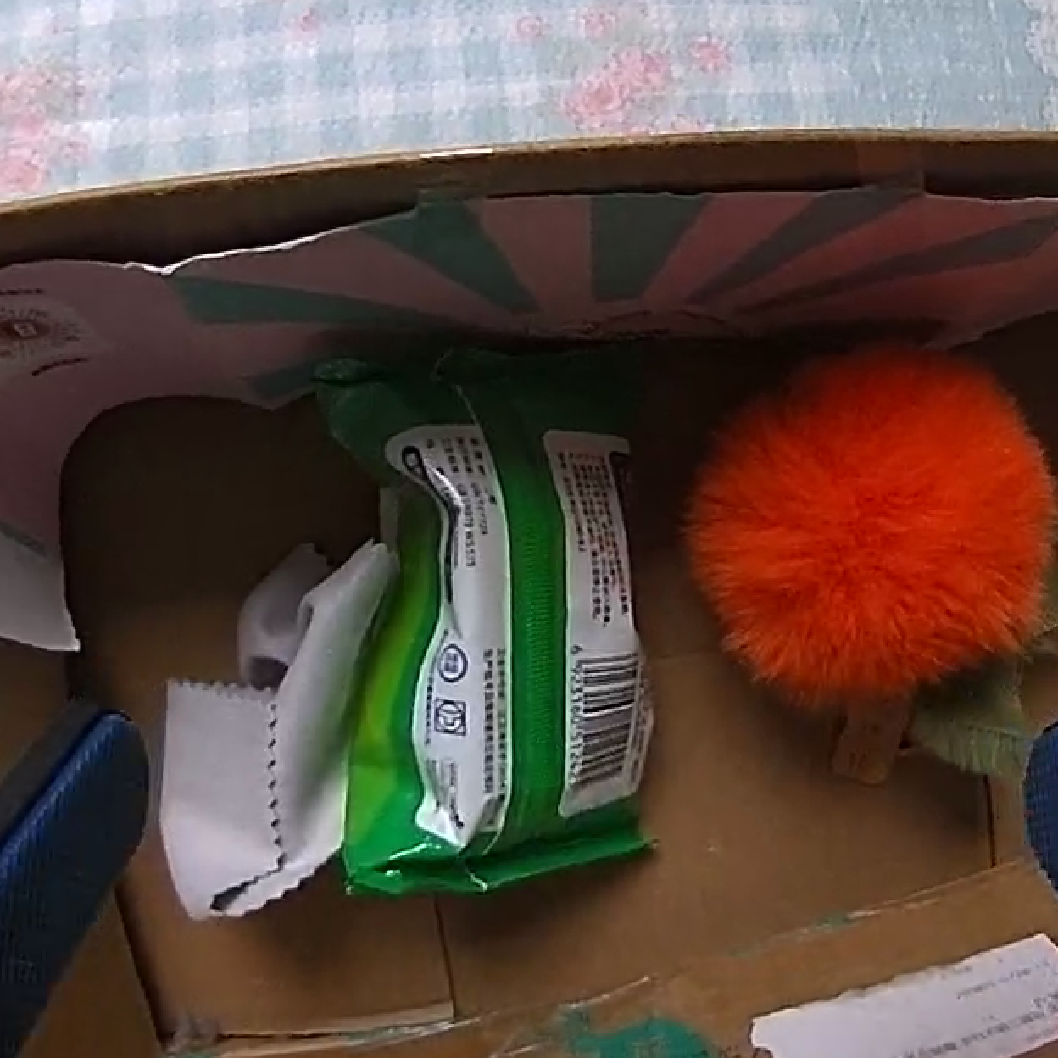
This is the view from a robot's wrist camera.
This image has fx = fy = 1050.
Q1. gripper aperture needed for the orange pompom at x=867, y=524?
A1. 7.1 centimeters

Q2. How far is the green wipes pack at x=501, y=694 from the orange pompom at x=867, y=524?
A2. 7.3 centimeters

